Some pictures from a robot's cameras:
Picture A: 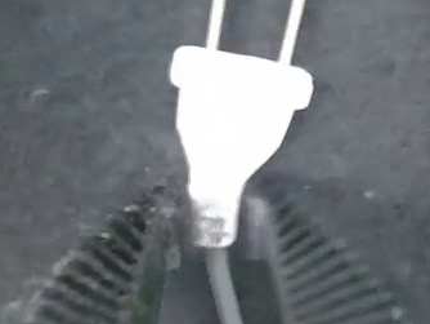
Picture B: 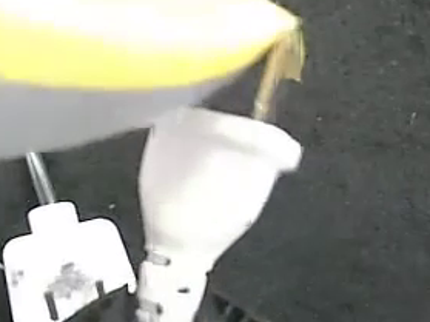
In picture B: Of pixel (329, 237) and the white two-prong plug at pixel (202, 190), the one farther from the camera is pixel (329, 237).
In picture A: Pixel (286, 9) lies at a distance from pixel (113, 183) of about 0.048 meters.
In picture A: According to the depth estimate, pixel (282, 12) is 0.101 meters from the camera.
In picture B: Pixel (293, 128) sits 0.205 meters from the camera.
